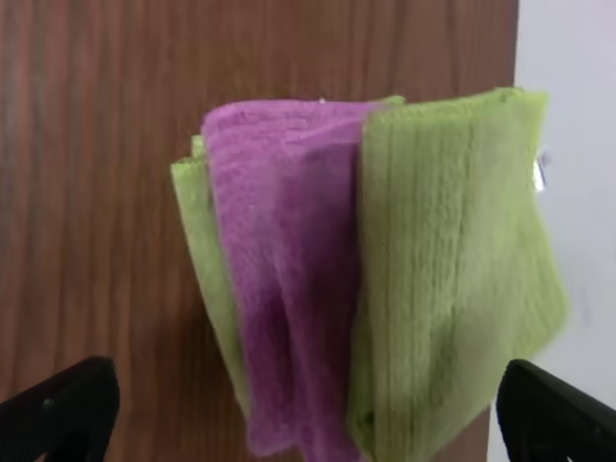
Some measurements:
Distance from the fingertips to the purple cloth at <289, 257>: 6.9cm.
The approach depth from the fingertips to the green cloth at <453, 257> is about 6.2cm.
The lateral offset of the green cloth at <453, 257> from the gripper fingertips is 5.5cm to the right.
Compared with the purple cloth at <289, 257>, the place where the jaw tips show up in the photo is lower.
